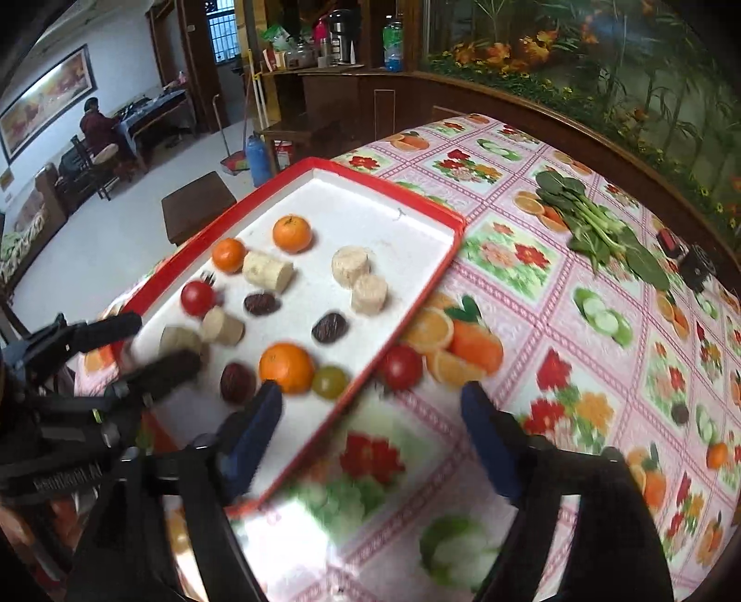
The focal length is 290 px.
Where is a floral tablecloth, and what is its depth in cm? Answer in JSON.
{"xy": [580, 360], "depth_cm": 19.2}
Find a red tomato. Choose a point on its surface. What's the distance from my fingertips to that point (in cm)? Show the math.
Where the fingertips would meet: at (370, 387), depth: about 12.9 cm
Red tomato: at (403, 367), depth: about 17.3 cm
Forward = object depth - fingertip depth = 17.3 - 12.9 = 4.4 cm
Right of the fingertips: about 2.1 cm
Down from the fingertips: about 0.0 cm
Straight-line distance = sqrt(forward^2 + right^2 + down^2) = sqrt(4.4^2 + 2.1^2 + 0.0^2) = 4.9 cm
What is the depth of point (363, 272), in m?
0.225
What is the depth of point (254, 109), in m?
1.580
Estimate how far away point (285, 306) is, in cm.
22.2
